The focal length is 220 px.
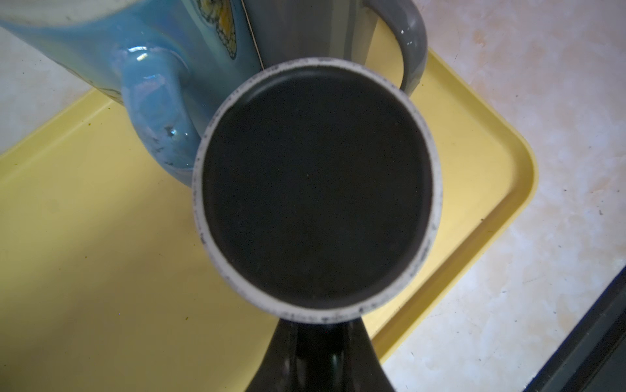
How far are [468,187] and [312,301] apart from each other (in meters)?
0.158

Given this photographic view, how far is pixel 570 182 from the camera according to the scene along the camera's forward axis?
171mm

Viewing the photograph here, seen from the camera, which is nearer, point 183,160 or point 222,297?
point 183,160

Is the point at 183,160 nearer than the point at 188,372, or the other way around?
the point at 183,160

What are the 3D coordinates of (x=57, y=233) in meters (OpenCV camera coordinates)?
(-0.187, 0.032, 0.157)

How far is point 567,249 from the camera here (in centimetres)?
16.3

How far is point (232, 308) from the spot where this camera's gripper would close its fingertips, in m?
0.086

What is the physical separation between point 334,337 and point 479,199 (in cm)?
15.4

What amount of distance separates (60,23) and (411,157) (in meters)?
0.113

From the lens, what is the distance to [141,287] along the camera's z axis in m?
0.152

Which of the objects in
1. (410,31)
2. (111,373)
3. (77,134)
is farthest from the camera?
(77,134)

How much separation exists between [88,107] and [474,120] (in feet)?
0.992

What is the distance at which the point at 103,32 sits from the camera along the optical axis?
6.9cm

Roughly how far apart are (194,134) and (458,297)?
0.621 ft

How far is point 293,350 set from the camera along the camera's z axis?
0.061 meters

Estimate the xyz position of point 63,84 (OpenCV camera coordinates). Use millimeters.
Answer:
(-209, -79, 179)

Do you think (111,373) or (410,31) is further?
(111,373)

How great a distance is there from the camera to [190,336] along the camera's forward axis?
0.148 m

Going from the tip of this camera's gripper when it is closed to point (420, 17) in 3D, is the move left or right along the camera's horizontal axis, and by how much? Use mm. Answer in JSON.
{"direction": "right", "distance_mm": 45}

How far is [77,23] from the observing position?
0.064m

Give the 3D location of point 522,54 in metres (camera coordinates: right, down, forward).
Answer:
(0.178, -0.107, 0.189)

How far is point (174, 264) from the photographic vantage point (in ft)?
0.509

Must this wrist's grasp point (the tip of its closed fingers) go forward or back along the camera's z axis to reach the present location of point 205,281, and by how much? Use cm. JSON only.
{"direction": "forward", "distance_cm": 6.0}

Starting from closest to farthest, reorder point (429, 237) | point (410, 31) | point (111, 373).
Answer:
point (429, 237) < point (410, 31) < point (111, 373)

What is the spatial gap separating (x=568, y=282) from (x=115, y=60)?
0.288m

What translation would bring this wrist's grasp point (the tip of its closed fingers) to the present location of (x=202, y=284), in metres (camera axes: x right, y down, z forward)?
(-0.080, 0.013, 0.059)

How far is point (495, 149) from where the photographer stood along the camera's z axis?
0.170 m
